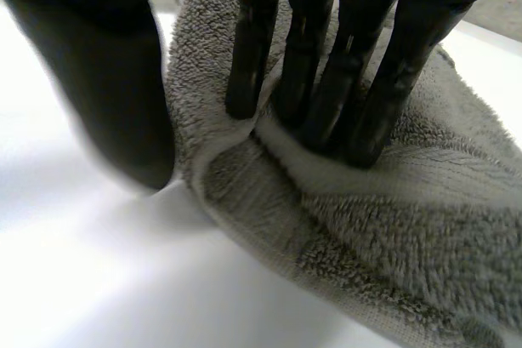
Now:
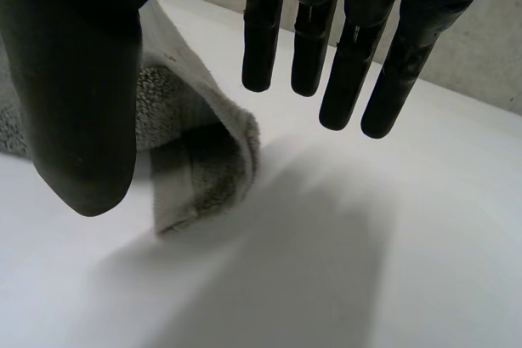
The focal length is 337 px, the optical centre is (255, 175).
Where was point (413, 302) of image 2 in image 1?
out of view
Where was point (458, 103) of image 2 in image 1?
out of view
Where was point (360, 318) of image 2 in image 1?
out of view
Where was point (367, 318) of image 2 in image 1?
out of view
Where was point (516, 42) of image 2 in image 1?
out of view
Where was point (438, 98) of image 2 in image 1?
out of view
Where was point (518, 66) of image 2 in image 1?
out of view
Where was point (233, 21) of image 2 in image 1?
[515, 51]
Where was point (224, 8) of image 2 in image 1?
[489, 30]
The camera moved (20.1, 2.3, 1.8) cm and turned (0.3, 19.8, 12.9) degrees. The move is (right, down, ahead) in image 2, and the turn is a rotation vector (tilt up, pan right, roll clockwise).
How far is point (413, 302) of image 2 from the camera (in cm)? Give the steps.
Same point in image 1: out of view, so can't triangulate
Depth: about 15.0 cm
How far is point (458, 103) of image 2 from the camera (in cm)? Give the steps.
Same point in image 1: out of view, so can't triangulate
Depth: about 49.6 cm
